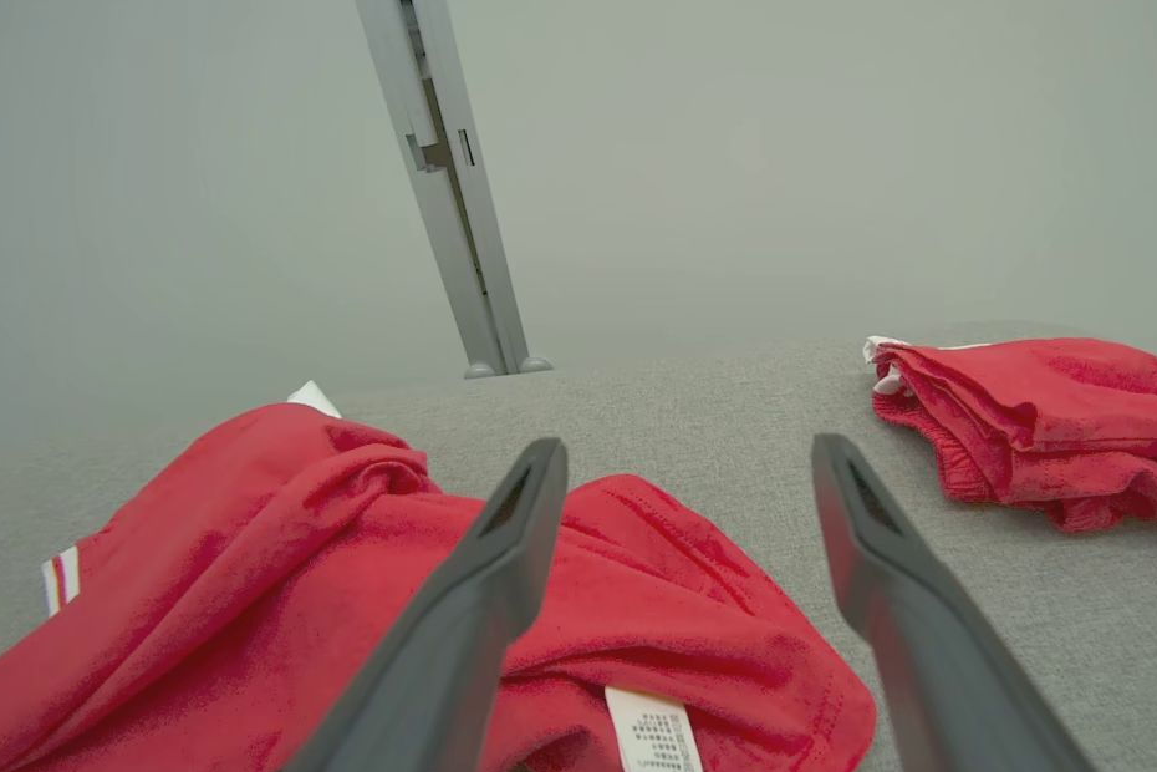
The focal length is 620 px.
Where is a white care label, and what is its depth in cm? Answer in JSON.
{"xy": [646, 716], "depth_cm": 17.5}
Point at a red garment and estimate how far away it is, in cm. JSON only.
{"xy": [236, 589], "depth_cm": 20.3}
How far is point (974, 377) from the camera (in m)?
0.28
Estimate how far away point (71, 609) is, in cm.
20.9
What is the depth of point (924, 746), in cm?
6.3
